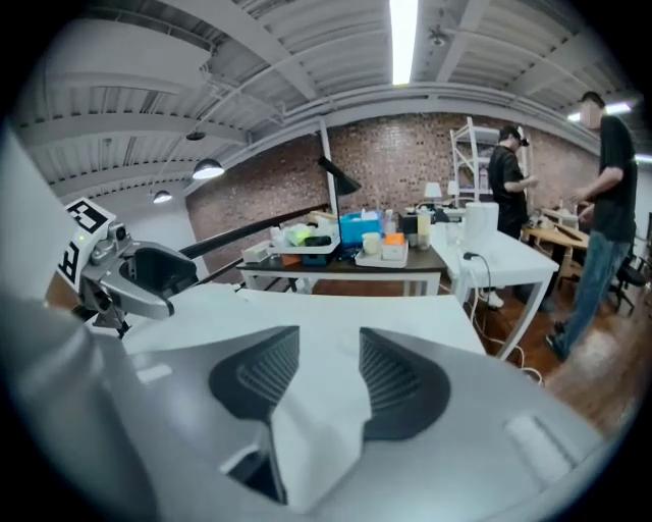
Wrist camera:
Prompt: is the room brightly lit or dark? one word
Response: Bright

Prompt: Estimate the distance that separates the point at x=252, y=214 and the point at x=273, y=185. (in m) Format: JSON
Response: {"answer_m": 0.99}

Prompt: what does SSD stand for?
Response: Solid-state drive

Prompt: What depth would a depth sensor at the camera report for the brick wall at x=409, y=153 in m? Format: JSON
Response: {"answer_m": 2.07}

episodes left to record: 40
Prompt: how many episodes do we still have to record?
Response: 40 episodes

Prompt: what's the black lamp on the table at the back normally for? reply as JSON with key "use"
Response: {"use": "lighting up a work area"}

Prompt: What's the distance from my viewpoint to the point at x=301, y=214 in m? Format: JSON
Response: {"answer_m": 1.95}

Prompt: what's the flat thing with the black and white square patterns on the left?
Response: It's a white panel with fiducial markers printed on it.

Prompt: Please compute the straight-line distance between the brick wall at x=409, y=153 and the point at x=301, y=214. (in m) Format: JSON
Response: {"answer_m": 2.02}

